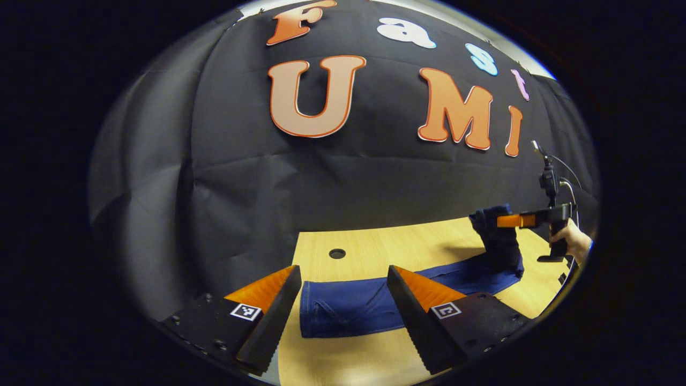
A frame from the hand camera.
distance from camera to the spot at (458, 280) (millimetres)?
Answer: It's roughly 356 millimetres from the lens.
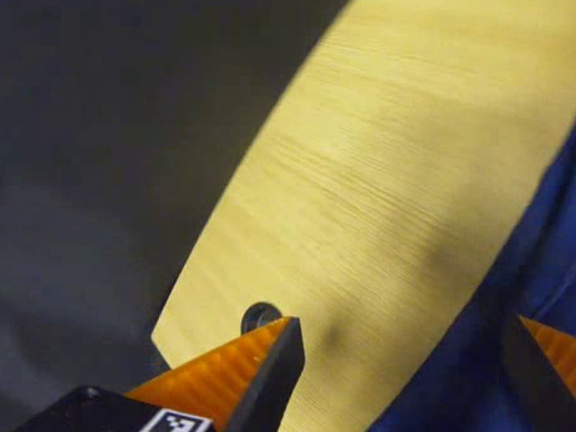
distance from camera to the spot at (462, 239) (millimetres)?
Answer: It's roughly 192 millimetres from the lens.
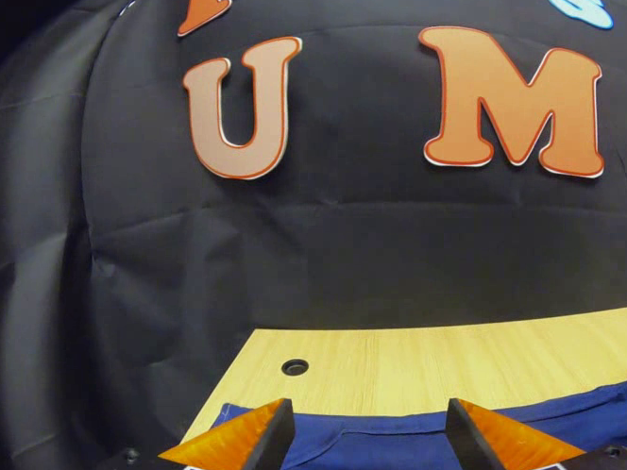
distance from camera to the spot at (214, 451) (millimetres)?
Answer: It's roughly 82 millimetres from the lens.
